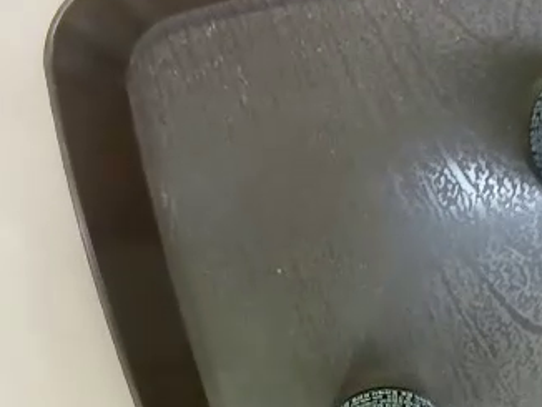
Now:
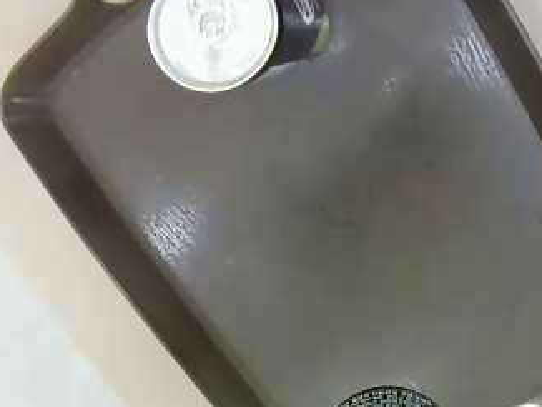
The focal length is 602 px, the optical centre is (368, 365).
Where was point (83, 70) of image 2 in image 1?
[227, 31]
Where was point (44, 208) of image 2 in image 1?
[35, 230]
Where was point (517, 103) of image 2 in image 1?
out of view
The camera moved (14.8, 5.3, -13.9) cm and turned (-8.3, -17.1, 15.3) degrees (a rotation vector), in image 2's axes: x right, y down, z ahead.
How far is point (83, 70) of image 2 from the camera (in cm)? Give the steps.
In image 1: (227, 31)
Lens distortion: too large to triangulate
Estimated depth ≈ 31.1 cm
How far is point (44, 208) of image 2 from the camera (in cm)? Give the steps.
In image 1: (35, 230)
Lens distortion: too large to triangulate
Estimated depth ≈ 36.8 cm
